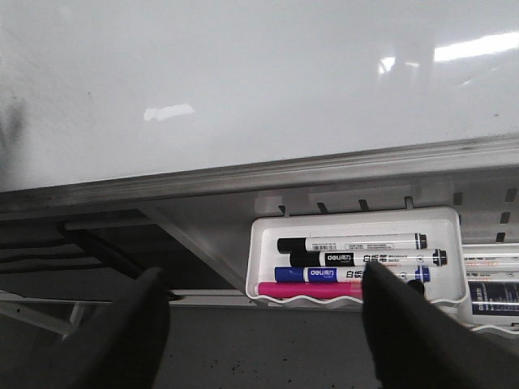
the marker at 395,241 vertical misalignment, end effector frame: down 0.109 metres
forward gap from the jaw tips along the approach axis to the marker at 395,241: 0.232 metres
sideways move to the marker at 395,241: right 0.127 metres
